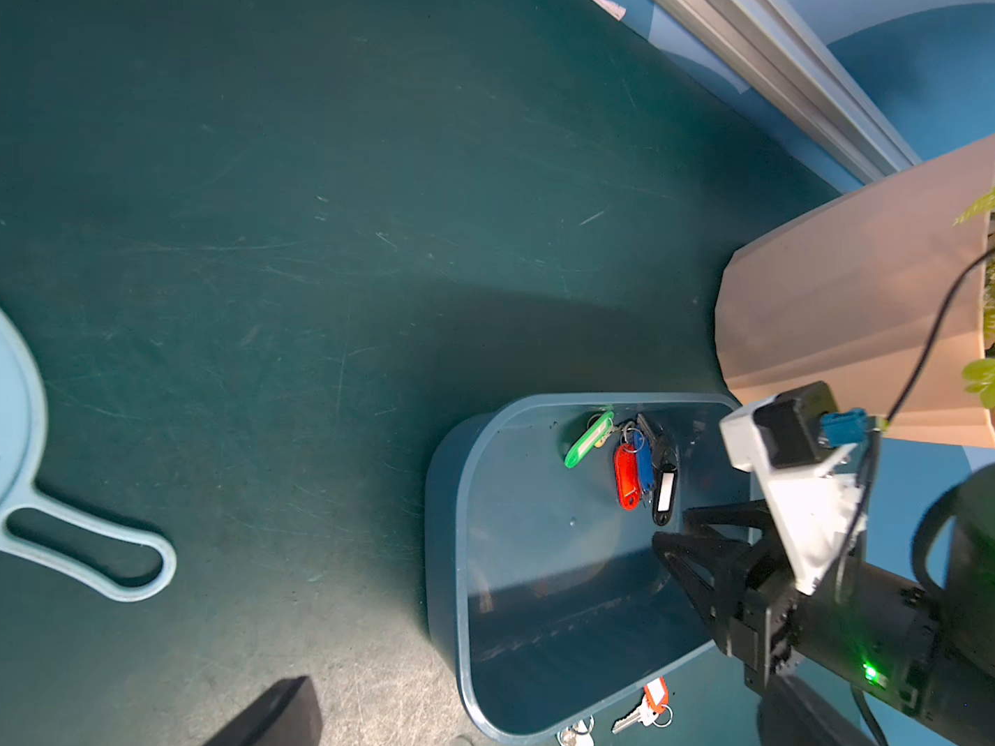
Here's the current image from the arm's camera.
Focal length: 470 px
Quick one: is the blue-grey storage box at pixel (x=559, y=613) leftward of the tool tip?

nope

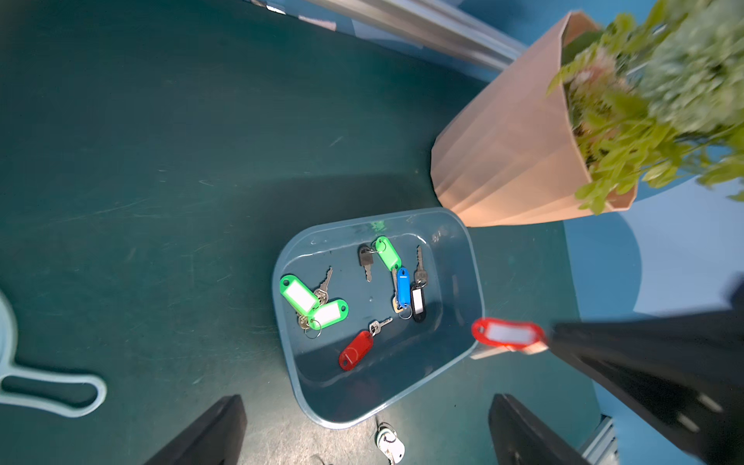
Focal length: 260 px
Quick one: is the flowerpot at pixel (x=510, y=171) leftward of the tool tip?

nope

